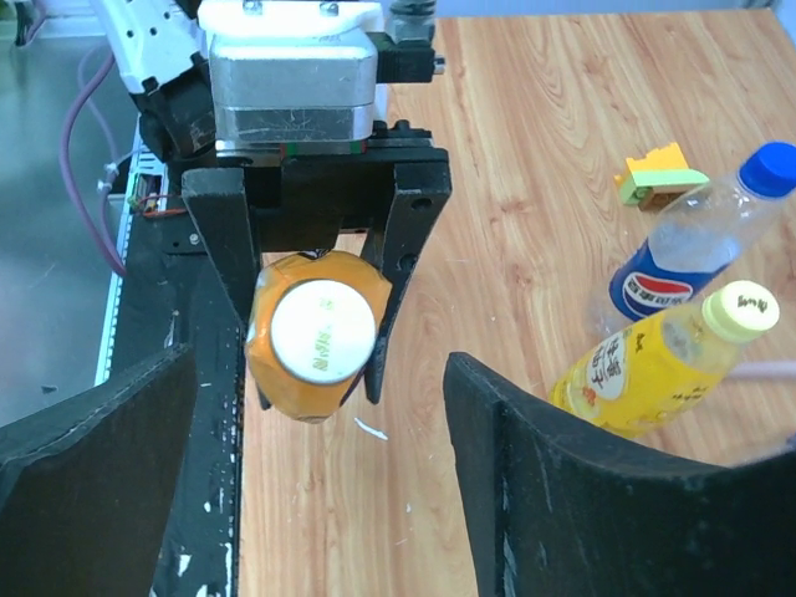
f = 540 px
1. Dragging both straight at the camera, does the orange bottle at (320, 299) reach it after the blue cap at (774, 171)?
no
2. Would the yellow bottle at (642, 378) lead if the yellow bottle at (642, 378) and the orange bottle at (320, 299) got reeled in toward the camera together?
no
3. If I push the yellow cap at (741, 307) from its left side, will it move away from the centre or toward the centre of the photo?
away from the centre
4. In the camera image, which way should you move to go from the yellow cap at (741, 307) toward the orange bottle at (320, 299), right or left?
left
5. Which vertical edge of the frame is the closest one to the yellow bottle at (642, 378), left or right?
right
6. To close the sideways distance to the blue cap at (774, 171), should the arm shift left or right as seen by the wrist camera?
right
